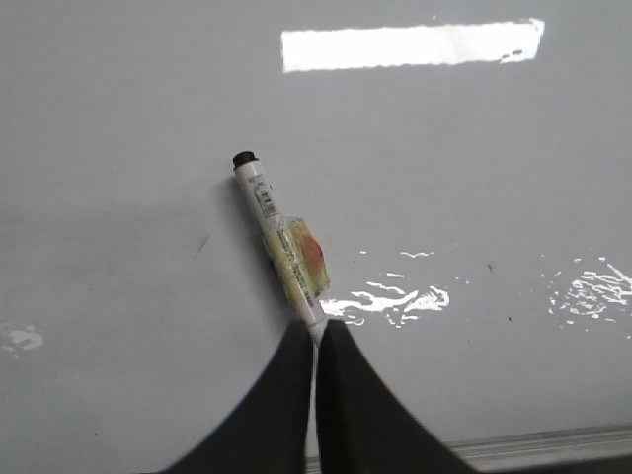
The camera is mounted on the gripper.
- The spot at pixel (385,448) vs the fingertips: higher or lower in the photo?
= lower
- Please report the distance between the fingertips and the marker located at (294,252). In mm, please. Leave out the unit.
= 156
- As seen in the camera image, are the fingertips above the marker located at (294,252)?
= no
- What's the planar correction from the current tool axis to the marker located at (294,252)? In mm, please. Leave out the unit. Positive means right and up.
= (-10, -42)
